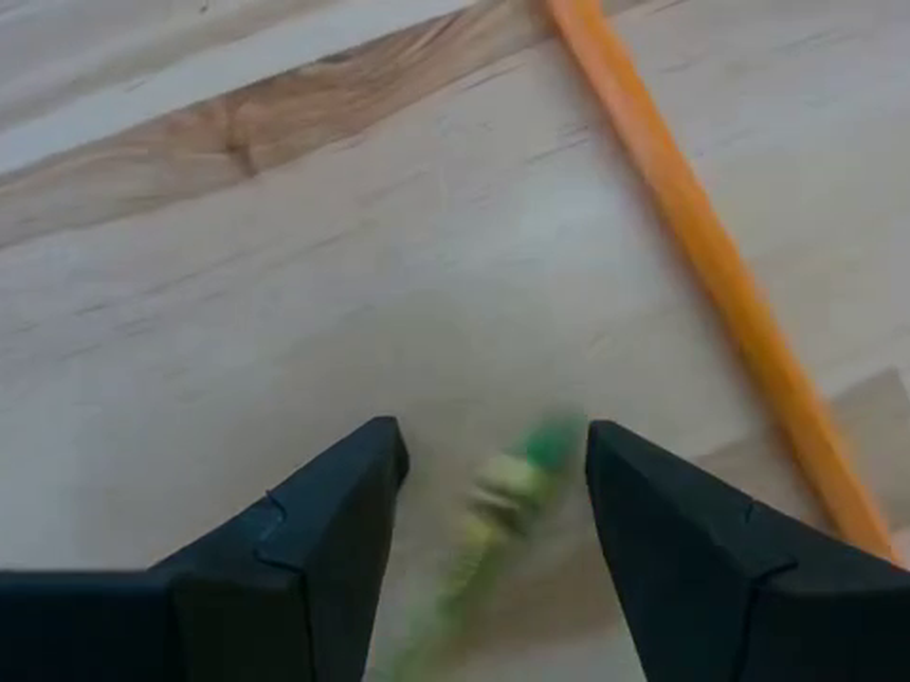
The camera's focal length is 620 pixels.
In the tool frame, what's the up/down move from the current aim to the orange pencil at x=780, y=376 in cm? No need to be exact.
Just 2 cm up.
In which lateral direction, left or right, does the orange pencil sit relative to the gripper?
The orange pencil? right.
